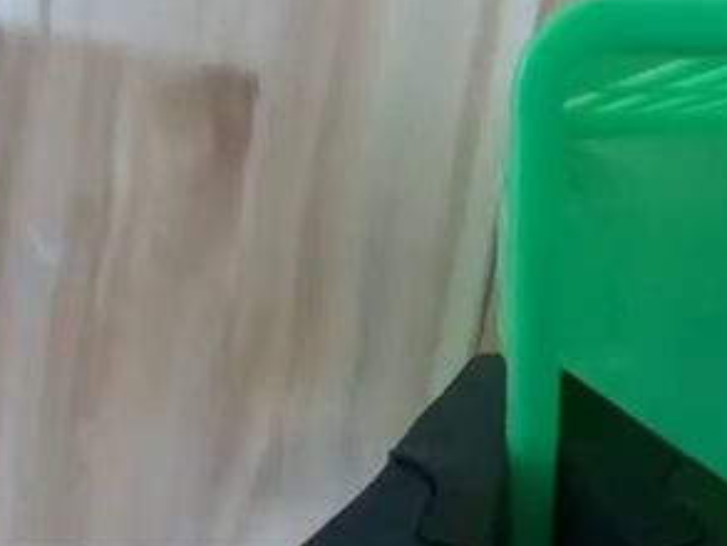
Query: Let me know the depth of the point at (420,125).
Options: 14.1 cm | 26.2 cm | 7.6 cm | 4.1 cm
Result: 14.1 cm
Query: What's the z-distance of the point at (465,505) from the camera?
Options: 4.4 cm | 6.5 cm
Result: 6.5 cm
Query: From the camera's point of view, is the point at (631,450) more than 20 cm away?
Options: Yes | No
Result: No
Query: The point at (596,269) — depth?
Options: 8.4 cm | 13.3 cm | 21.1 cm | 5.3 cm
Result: 13.3 cm
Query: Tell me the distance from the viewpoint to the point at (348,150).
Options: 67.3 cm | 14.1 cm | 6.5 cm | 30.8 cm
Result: 14.1 cm
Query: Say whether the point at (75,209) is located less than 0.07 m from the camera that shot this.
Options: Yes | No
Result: No
